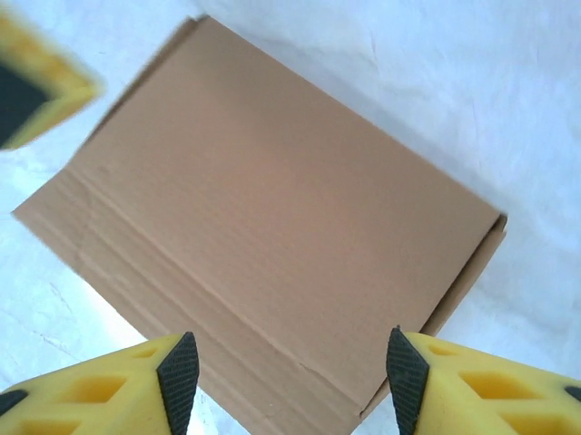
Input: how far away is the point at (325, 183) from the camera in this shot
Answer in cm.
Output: Approximately 25.2 centimetres.
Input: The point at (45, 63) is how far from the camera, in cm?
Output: 11.6 centimetres from the camera.
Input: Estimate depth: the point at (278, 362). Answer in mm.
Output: Estimated at 227 millimetres.
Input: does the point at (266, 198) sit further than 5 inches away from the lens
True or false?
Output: True.
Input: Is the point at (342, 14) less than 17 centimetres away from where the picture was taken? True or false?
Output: False.
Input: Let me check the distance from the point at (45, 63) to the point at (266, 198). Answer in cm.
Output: 15.5 centimetres or so.
